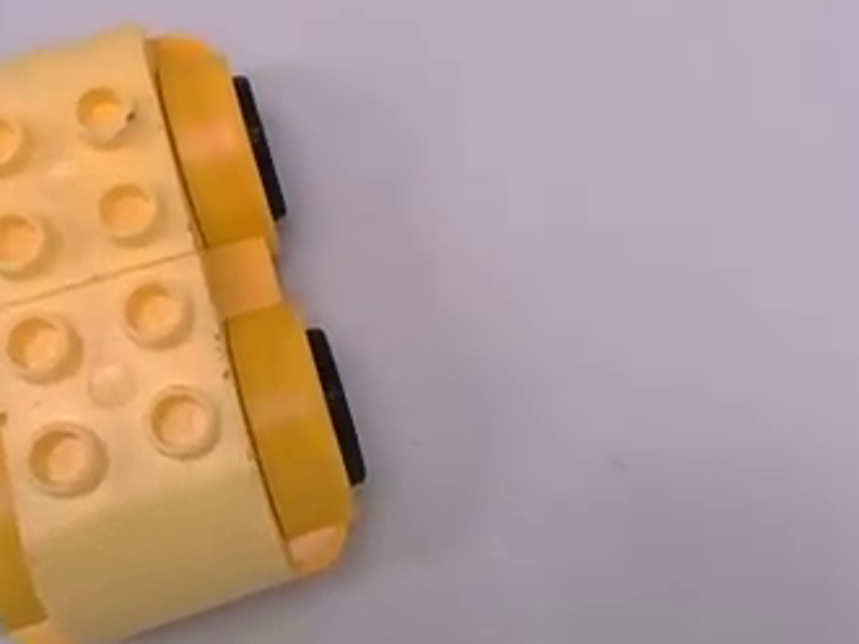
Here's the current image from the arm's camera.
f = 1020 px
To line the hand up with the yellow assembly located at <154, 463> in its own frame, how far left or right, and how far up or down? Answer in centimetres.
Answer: Left 4.3 cm; down 2.1 cm.
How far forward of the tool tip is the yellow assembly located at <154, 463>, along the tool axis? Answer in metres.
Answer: 0.038 m.
